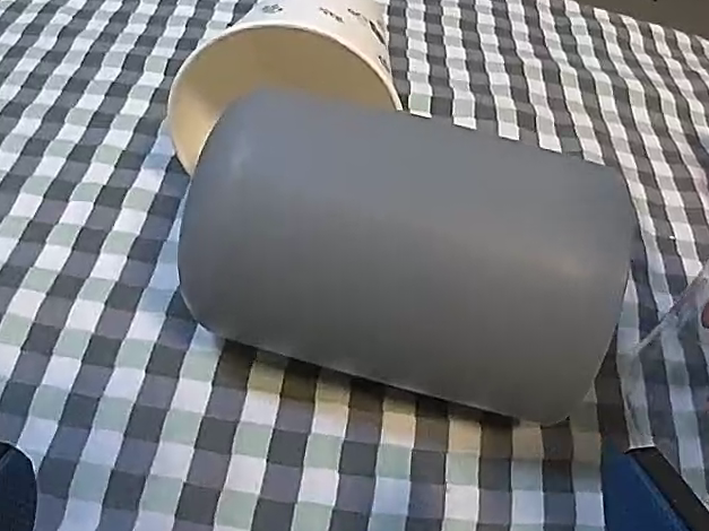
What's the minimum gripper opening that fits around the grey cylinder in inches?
Somewhere near 2.5 inches.
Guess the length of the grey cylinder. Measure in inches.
Estimated 3.9 inches.
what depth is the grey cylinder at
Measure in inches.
The depth is 5.8 inches.
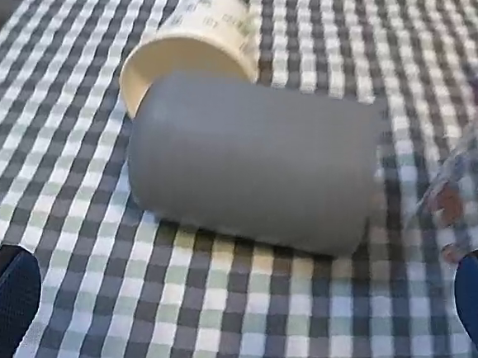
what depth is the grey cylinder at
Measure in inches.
The depth is 7.8 inches.
